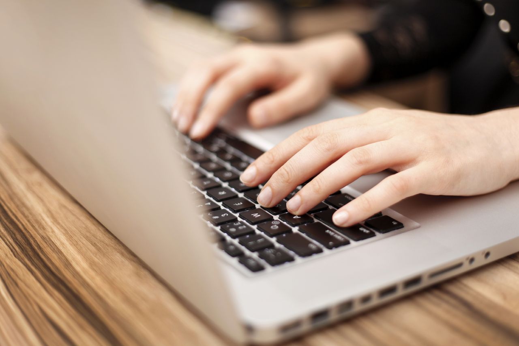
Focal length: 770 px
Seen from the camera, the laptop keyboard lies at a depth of 0.462 m.
